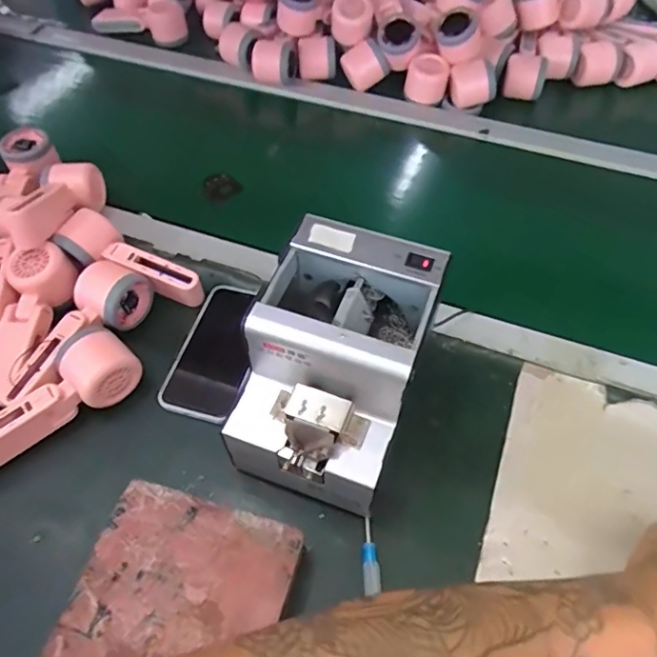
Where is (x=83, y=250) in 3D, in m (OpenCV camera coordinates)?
(-0.257, -0.081, 0.564)

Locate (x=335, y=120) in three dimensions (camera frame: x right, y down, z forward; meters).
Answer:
(0.011, -0.334, 0.862)

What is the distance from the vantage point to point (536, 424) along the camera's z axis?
49.2 cm

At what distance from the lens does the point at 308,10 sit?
797 millimetres

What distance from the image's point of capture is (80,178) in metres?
0.60

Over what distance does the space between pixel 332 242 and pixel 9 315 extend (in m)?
0.34

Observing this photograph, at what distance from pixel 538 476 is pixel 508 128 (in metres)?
0.50

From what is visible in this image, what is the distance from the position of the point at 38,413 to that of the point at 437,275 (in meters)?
0.35

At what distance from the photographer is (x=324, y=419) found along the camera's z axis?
0.39m

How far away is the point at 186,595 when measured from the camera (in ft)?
1.25

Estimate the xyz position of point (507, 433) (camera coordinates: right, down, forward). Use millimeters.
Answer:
(163, 95, 488)

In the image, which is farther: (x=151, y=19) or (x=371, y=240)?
(x=151, y=19)

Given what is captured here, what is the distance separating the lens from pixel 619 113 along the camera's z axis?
84.2 centimetres

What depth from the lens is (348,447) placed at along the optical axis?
400 mm

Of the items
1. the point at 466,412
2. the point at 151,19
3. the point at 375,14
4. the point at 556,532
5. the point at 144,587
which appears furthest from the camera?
the point at 151,19

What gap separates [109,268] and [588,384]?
48.4 centimetres

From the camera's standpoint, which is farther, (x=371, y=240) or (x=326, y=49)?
(x=326, y=49)

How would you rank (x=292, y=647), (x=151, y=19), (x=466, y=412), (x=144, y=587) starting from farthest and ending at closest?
(x=151, y=19) → (x=466, y=412) → (x=144, y=587) → (x=292, y=647)

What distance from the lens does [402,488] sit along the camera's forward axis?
46.1 centimetres

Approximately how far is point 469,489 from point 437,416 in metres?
0.07

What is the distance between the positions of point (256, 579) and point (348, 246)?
256 millimetres

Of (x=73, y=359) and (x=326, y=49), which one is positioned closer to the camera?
(x=73, y=359)

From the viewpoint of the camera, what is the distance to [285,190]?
92.7 centimetres
